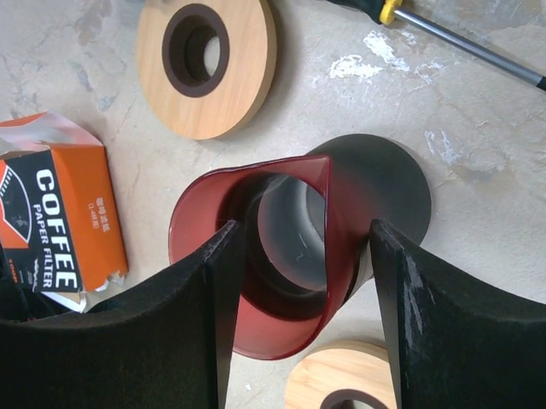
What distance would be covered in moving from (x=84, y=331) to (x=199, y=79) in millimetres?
252

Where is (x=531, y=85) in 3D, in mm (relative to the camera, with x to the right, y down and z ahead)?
(135, -62, 182)

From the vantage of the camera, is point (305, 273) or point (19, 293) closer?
point (305, 273)

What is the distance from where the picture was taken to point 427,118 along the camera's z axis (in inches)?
8.35

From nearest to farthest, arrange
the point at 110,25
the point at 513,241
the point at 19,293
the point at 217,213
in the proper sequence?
the point at 217,213 → the point at 513,241 → the point at 110,25 → the point at 19,293

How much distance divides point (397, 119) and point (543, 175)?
8.5 centimetres

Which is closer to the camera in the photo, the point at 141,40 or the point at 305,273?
the point at 305,273

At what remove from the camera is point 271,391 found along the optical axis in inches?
12.31

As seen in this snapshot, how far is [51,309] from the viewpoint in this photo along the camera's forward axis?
1.547ft

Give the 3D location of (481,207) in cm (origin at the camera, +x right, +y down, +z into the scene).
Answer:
(12.0, 0.2, 20.3)

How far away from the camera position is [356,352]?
0.770 feet

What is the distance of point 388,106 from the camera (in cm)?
22.4

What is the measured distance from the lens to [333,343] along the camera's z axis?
25.4cm

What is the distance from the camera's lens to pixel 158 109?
0.293m

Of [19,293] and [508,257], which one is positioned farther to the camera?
[19,293]

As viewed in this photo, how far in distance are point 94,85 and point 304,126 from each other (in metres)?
0.233

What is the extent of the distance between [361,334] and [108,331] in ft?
0.721

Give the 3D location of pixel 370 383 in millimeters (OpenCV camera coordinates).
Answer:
(63, 116, 231)

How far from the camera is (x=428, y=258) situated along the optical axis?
0.359ft

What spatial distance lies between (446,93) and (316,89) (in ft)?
0.275

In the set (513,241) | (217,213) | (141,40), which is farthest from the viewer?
(141,40)

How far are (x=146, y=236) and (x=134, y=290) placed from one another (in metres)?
0.281

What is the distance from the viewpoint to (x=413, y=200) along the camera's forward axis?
211mm
